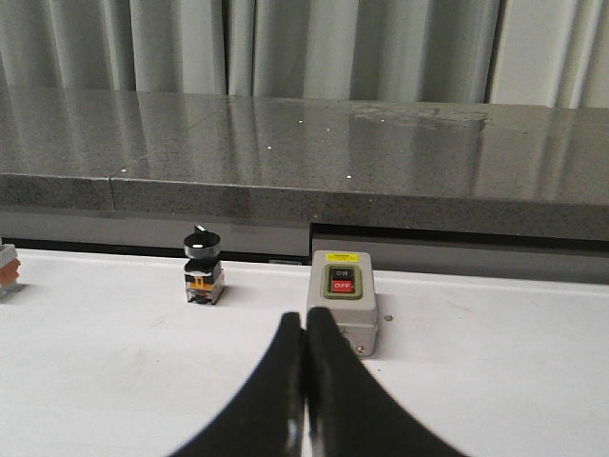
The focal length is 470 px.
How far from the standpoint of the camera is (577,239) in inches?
19.61

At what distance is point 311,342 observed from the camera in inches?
3.70

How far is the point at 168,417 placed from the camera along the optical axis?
336mm

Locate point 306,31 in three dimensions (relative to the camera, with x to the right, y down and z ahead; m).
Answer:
(0.012, -0.424, 1.077)

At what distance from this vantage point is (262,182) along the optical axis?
20.39 inches

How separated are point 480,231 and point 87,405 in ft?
1.292

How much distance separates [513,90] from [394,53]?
0.893ft

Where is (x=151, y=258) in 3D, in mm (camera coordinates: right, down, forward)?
(-175, 48, 551)

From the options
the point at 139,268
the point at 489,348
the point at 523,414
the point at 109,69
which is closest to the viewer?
the point at 523,414

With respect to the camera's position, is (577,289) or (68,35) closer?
(577,289)

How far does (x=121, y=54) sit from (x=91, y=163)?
0.631m

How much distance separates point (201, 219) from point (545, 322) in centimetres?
36.8

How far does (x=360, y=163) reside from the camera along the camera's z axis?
59.6cm

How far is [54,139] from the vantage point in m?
0.672

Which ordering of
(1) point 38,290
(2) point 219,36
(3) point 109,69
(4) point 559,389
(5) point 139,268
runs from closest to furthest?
(4) point 559,389
(1) point 38,290
(5) point 139,268
(2) point 219,36
(3) point 109,69

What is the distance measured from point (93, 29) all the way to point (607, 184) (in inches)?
42.61

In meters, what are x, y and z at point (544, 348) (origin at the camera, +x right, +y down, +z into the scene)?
(0.213, 0.115, 0.414)

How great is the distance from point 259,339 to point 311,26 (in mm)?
851

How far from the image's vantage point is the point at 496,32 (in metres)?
1.006

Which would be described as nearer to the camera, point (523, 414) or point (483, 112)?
point (523, 414)

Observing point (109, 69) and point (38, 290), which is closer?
point (38, 290)

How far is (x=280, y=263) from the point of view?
55.1 cm

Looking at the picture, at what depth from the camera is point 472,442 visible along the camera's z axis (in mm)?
321
